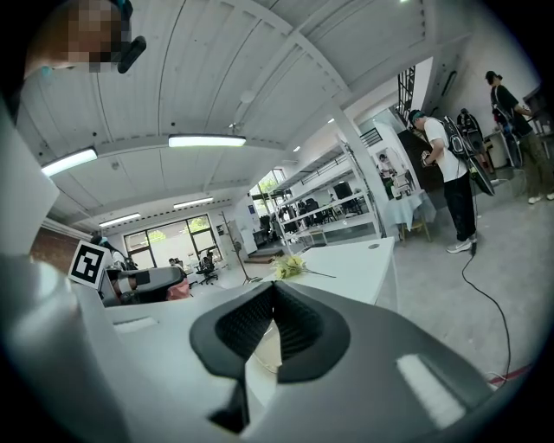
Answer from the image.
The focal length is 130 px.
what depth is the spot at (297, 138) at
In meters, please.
approx. 2.704 m
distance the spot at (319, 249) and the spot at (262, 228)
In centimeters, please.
approx. 489.1 cm
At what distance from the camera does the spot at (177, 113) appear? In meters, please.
approx. 1.228 m
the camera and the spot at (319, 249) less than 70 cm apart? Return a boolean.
false
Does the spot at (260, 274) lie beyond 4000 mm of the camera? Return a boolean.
false
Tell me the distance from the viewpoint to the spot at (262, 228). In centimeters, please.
approx. 569.8 cm
